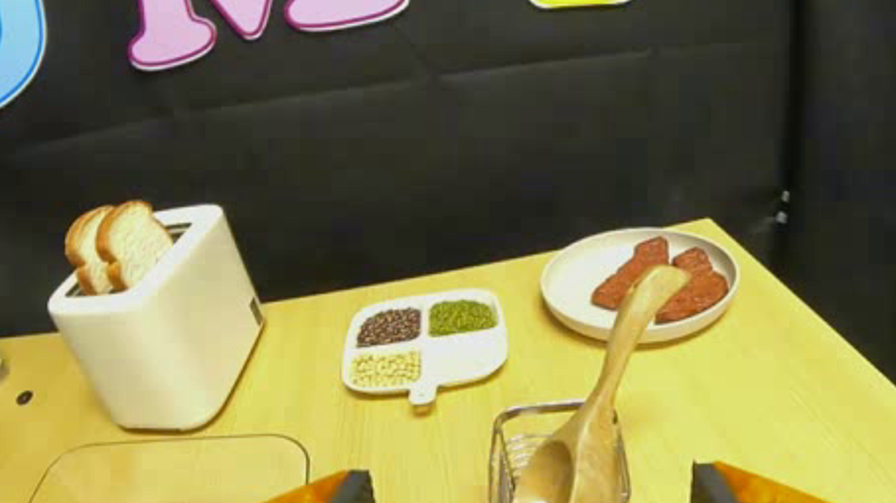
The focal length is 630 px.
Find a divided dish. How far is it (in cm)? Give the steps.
Location: (429, 342)
Opposite edges: (341, 361), (508, 338)
Apparent size = sqrt((508 - 341)^2 + (361 - 338)^2) = 169 px
True size ≈ 16.0 cm
Depth = focal length * true size / apparent size = 630 * 16.0 / 169 = 59.6 cm
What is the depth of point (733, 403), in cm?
45.7
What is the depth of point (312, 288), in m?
0.811
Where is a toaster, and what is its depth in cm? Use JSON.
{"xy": [160, 336], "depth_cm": 45.1}
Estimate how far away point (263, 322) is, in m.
0.653
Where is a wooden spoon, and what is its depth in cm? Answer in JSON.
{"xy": [595, 405], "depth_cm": 32.8}
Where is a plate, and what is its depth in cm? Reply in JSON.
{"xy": [573, 288], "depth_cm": 64.8}
